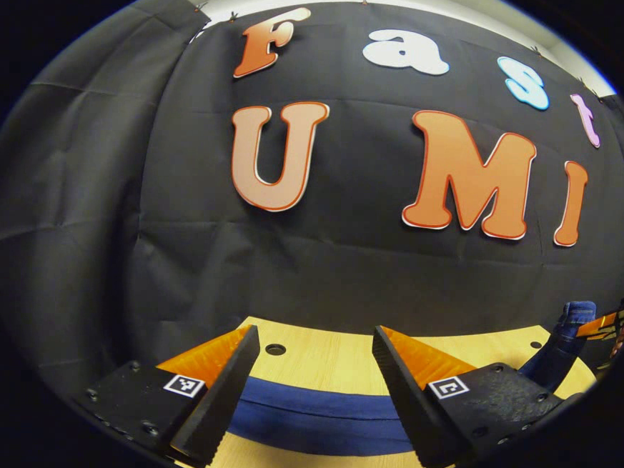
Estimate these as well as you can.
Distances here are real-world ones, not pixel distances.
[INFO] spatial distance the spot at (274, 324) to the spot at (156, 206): 21.4 in
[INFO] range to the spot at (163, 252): 23.2 in
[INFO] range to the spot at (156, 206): 21.6 in
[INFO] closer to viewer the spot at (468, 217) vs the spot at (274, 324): the spot at (468, 217)
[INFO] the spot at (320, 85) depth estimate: 16.8 in
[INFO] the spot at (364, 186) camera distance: 18.3 in
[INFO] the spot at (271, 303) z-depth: 25.9 in
